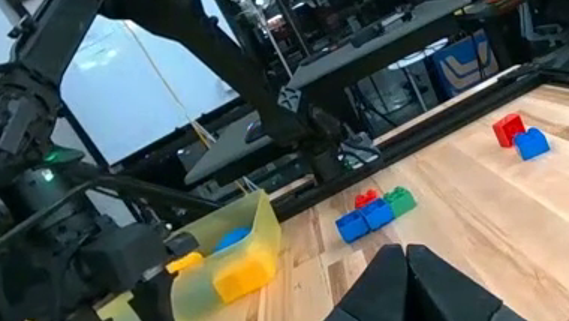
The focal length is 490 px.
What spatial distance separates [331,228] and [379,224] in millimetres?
94

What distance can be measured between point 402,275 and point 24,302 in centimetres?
37.9

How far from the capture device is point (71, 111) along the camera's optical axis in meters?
3.497

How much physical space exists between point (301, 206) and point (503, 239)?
39.9cm

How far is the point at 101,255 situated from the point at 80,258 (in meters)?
0.026

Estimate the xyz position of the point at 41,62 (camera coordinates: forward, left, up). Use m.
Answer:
(0.470, 0.211, 0.085)

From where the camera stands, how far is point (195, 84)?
3.516m

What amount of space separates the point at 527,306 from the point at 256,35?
3528mm

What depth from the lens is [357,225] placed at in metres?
0.567

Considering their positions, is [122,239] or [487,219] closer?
[122,239]

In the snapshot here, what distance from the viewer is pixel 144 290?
45.4cm

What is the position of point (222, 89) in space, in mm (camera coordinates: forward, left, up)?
(3522, 413, 490)

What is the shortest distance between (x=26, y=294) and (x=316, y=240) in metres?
0.336

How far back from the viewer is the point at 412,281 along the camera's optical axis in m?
0.084

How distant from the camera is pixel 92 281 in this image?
16.20 inches

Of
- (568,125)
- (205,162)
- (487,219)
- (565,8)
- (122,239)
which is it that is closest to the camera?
(122,239)

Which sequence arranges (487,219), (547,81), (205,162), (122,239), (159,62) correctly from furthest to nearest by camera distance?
(159,62) → (205,162) → (547,81) → (487,219) → (122,239)

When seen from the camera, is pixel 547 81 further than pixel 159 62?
No

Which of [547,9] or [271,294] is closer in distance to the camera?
[271,294]

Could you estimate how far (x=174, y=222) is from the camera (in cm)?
83.8

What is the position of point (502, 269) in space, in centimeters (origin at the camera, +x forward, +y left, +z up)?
(37.3, -17.8, -8.9)

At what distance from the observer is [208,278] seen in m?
0.590

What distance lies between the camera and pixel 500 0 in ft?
7.718
